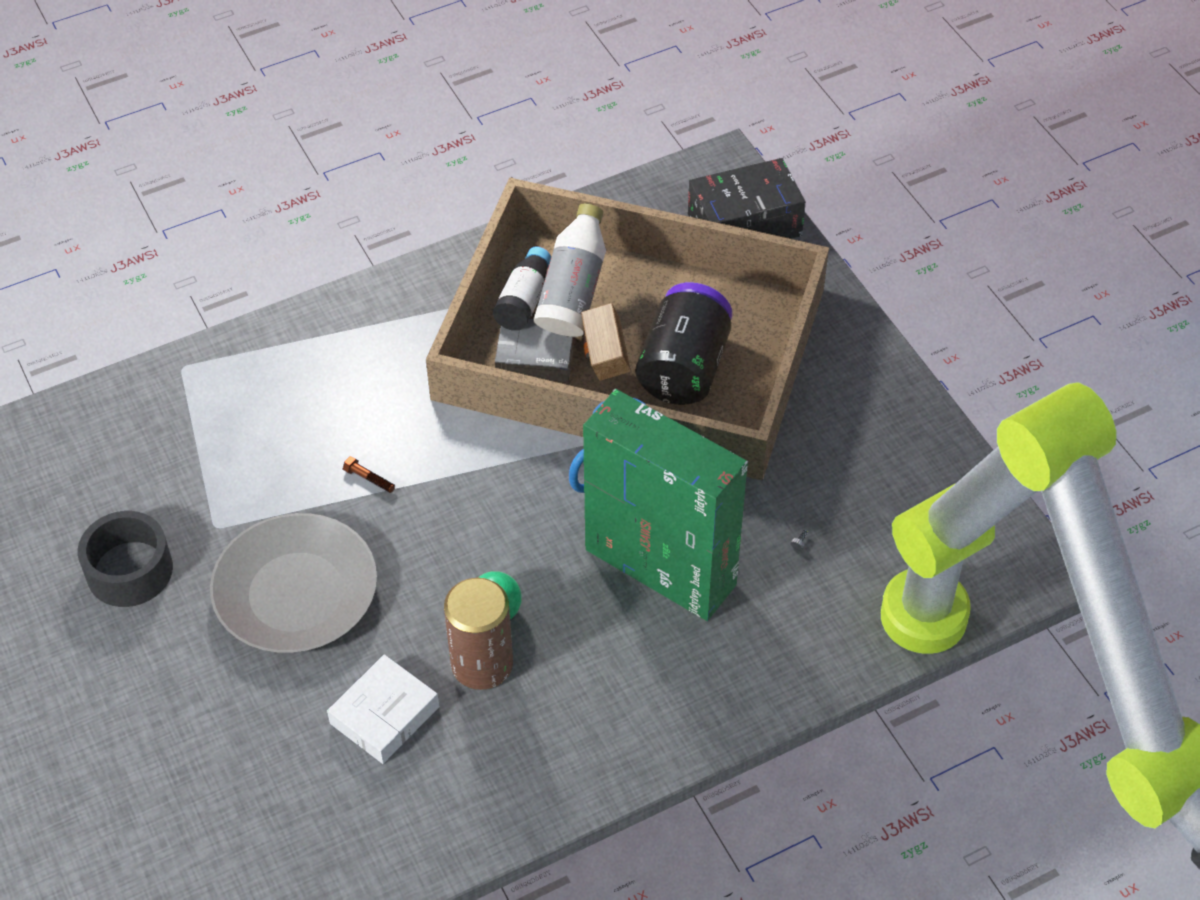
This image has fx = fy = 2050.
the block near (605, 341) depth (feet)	7.7
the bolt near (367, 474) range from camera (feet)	7.6
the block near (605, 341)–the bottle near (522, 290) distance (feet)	0.4
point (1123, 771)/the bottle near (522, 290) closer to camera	point (1123, 771)
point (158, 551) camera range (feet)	7.3
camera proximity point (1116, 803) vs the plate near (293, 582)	plate near (293, 582)
